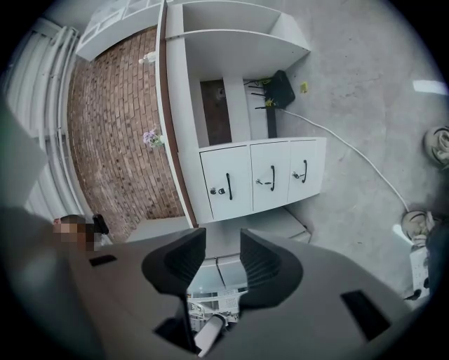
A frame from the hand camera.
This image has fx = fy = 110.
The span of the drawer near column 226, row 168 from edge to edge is 6.8 in.
